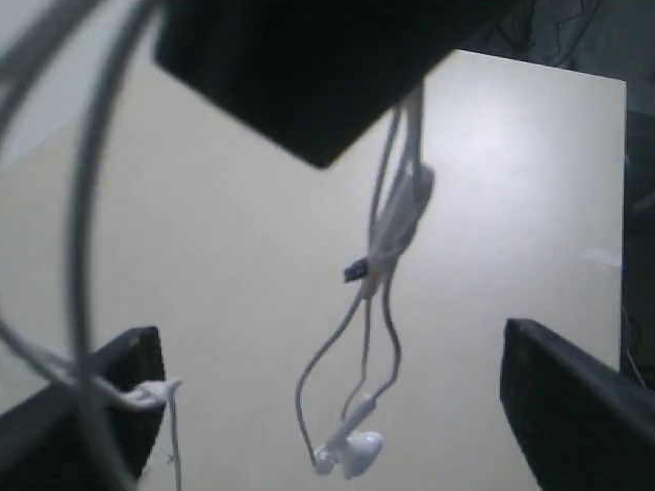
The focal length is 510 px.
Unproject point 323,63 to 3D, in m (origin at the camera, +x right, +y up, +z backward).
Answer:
(-0.001, 0.032, -0.089)

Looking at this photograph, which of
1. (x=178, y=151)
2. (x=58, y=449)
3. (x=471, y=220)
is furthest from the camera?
(x=178, y=151)

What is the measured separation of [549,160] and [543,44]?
1777mm

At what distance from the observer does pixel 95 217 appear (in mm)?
577

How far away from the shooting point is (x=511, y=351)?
11.5 centimetres

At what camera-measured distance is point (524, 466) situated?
15.77 inches

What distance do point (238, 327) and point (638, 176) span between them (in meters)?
1.744

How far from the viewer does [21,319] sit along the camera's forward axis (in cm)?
48.6

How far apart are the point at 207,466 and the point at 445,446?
0.183m

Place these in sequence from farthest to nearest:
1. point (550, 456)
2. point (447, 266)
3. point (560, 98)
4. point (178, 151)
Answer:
point (560, 98)
point (178, 151)
point (447, 266)
point (550, 456)

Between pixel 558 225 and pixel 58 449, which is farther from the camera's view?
pixel 558 225

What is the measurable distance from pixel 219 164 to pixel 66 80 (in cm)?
23.6

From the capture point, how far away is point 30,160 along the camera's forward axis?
64.4cm

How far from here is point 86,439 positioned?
8.7 cm

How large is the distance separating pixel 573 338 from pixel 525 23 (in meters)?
2.133

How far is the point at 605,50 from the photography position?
81.32 inches

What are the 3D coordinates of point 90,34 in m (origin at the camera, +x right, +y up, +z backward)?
(-0.317, 0.282, -0.680)

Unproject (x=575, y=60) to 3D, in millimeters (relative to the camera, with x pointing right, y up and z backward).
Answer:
(1079, 806, -2223)

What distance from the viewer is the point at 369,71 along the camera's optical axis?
8.9 cm

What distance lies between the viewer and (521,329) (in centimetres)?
11.0

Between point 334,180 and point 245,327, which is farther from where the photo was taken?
point 334,180

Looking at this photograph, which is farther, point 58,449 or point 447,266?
point 447,266

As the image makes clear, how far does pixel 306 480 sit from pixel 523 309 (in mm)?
254
